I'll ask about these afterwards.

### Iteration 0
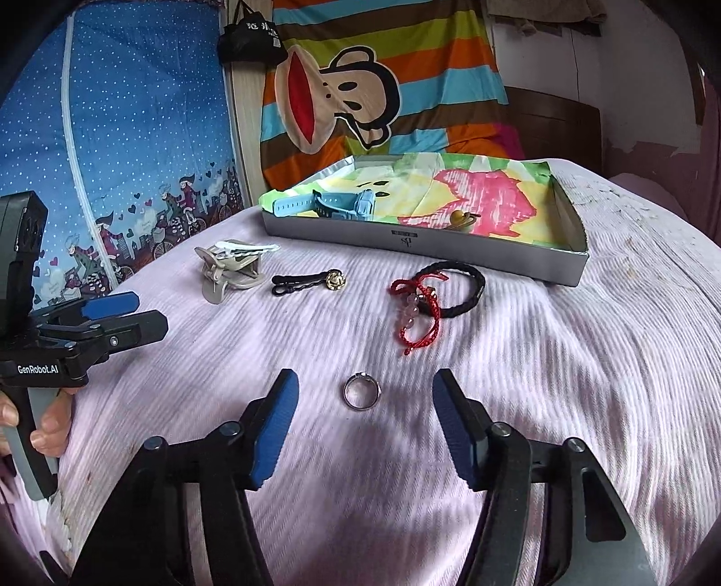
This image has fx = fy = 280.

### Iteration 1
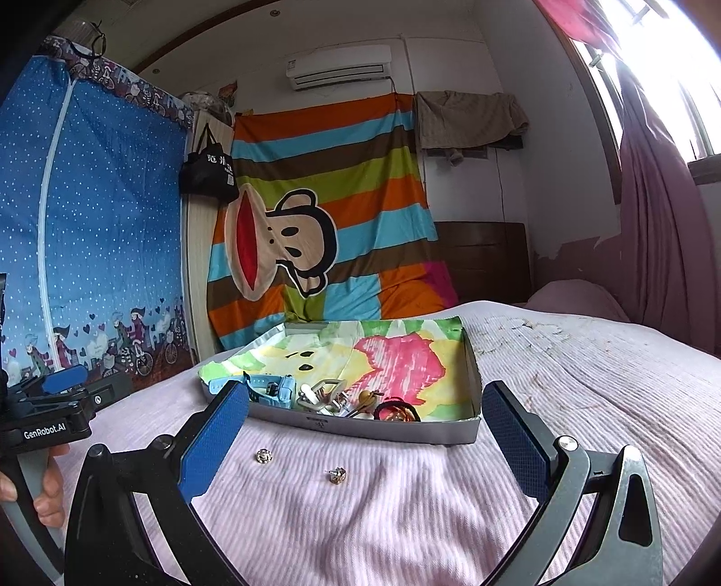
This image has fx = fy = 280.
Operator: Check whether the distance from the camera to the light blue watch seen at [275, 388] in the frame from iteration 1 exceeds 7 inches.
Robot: Yes.
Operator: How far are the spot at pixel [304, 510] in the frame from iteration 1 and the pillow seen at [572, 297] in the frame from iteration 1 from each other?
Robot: 44.9 inches.
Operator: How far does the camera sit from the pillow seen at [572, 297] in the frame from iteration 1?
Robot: 34.1 inches.
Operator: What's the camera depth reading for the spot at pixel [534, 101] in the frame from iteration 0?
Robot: 39.3 inches.
